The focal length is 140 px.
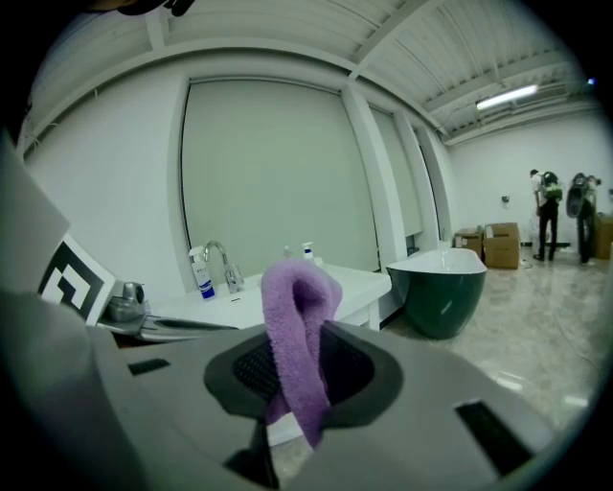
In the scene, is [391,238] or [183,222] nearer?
[183,222]

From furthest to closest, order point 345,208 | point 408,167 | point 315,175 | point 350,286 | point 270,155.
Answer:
point 408,167
point 345,208
point 315,175
point 270,155
point 350,286

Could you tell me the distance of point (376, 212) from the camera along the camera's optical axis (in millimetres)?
1306

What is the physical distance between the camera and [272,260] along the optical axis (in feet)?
3.090

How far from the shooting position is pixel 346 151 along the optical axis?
47.02 inches

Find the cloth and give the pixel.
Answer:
(298, 316)

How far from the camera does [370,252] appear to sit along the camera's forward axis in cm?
132.9

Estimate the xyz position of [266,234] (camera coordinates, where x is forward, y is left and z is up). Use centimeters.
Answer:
(92.2, 27.6, 8.0)

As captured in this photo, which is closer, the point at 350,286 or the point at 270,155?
the point at 350,286

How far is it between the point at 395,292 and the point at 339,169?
1142 mm

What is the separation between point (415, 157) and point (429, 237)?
1128 mm

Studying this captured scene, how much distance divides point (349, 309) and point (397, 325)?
45.66 inches

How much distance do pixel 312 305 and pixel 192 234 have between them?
96.1 cm

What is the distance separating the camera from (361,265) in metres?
1.281

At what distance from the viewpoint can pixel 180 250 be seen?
0.632 m

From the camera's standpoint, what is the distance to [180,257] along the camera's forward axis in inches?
24.37

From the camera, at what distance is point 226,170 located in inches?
31.51

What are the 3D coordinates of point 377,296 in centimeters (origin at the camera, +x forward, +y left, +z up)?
(40.6, -21.1, -15.3)
